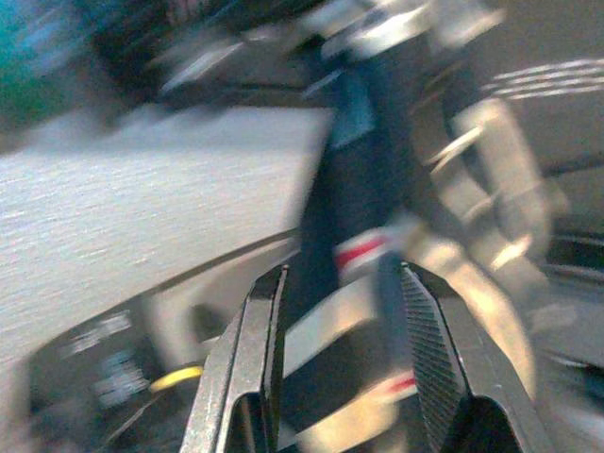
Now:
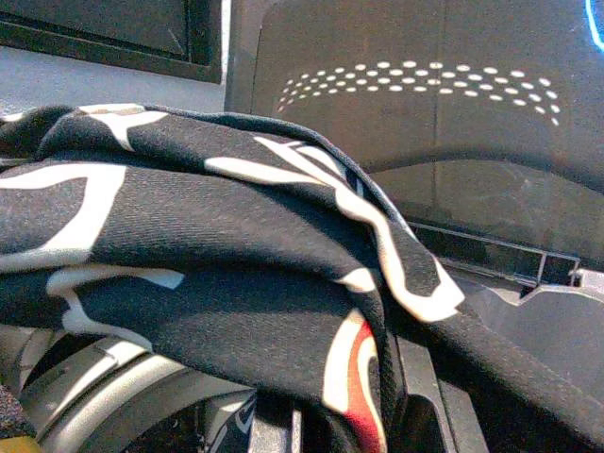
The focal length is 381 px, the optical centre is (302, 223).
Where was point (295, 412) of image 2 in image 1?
moved
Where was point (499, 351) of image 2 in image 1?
moved
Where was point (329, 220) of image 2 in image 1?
moved
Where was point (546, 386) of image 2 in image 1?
moved
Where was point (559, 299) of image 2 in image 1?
out of view
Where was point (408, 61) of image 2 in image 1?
[570, 63]
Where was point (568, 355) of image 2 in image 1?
out of view
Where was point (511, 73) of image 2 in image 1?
out of view
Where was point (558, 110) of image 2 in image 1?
out of view
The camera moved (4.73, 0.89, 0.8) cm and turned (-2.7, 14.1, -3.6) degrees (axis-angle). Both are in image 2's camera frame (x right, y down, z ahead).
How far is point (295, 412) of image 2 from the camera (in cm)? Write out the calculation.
In image 1: it moved, so can't triangulate
Depth ≈ 6.2 cm
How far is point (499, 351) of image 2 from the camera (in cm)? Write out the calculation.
In image 1: it moved, so can't triangulate
Depth ≈ 6.8 cm
